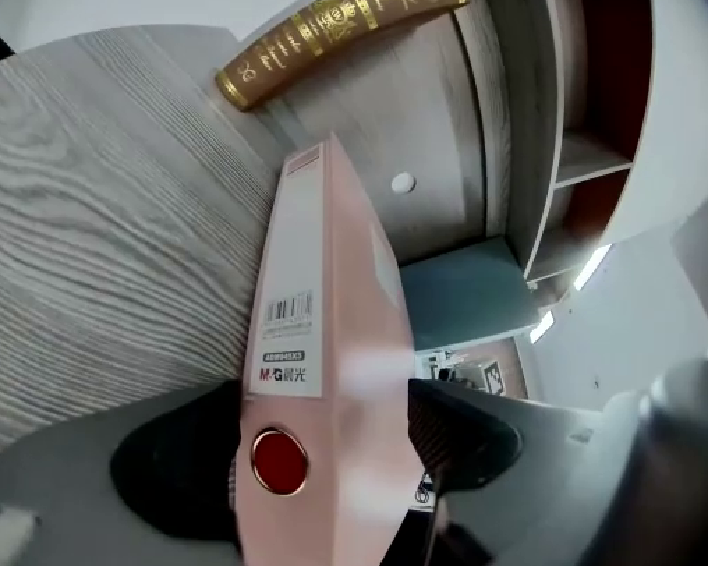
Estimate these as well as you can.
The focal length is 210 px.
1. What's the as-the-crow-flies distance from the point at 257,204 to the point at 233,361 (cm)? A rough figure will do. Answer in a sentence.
The 3D distance between the point at 257,204 and the point at 233,361 comes to 11 cm.
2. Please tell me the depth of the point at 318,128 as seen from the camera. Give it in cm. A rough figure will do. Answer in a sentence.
Along the camera's viewing axis, the point at 318,128 is 30 cm out.
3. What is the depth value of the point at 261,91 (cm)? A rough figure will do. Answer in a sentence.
Relative to the camera, the point at 261,91 sits at a depth of 13 cm.
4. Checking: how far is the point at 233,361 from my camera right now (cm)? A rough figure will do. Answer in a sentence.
The z-distance from the camera to the point at 233,361 is 9 cm.
